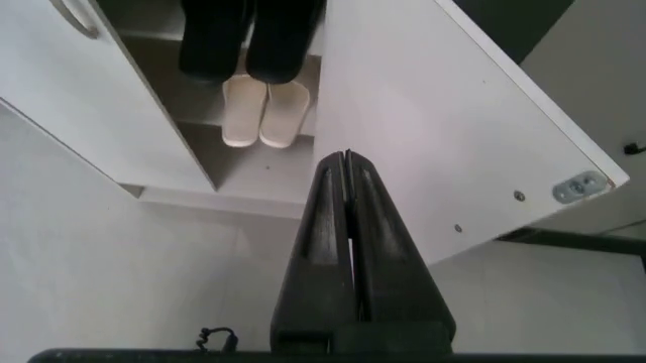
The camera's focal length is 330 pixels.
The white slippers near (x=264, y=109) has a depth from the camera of 678 mm.
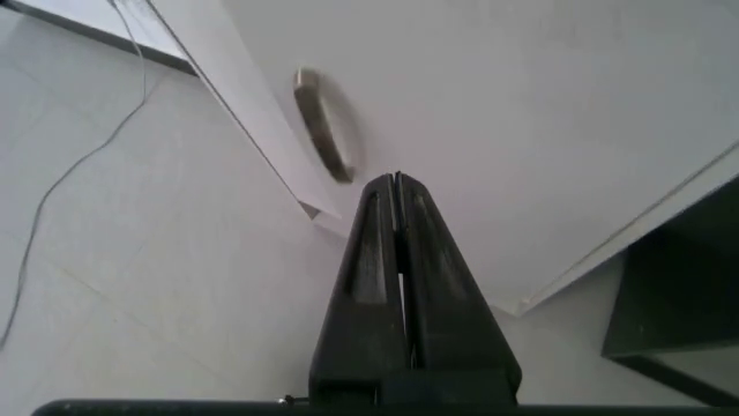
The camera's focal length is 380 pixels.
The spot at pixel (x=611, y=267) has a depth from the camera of 826 mm.
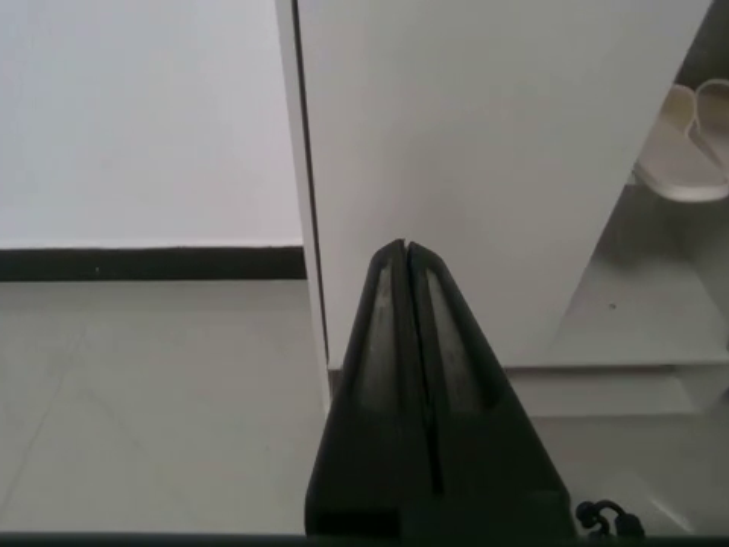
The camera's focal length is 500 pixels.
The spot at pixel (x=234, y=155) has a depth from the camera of 676 mm.
